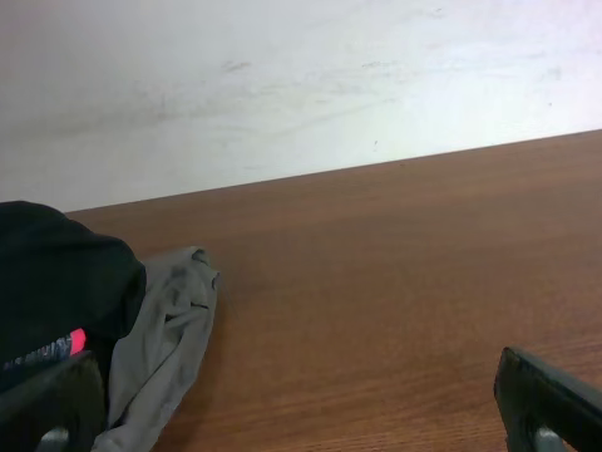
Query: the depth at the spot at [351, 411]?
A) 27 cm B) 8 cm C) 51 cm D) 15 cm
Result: A
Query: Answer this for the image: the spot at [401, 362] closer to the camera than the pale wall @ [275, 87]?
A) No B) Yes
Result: B
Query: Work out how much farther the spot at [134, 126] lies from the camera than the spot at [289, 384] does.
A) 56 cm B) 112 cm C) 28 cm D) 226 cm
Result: C
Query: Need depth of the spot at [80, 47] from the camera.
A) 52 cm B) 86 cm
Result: A
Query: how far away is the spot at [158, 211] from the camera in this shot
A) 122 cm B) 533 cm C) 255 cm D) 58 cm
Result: D
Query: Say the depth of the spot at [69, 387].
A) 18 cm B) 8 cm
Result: B
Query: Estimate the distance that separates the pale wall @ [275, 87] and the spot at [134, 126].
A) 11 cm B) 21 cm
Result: B
